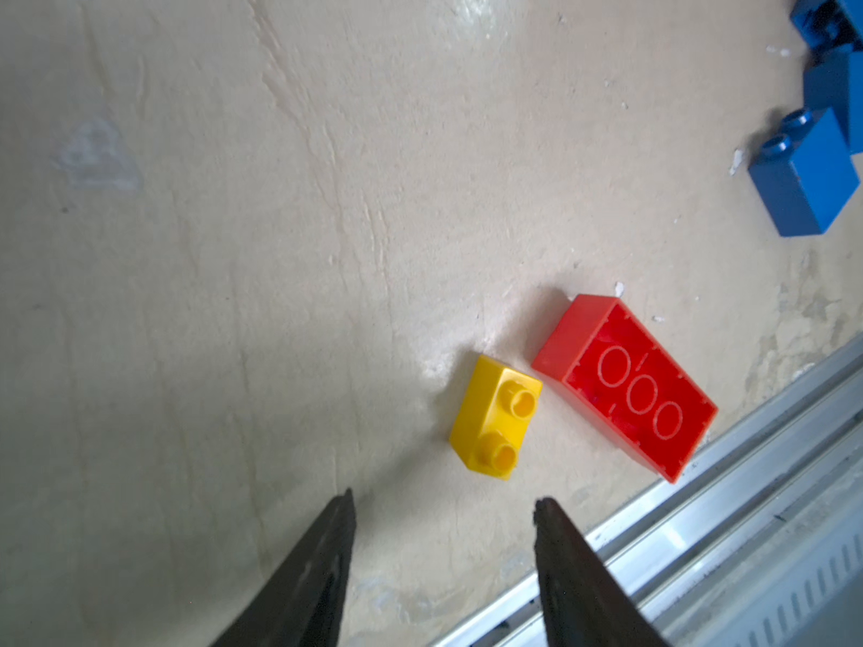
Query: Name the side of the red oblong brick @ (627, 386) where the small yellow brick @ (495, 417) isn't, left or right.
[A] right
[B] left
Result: [A] right
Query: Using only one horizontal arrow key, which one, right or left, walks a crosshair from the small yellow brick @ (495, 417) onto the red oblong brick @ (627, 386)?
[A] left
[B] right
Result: [B] right
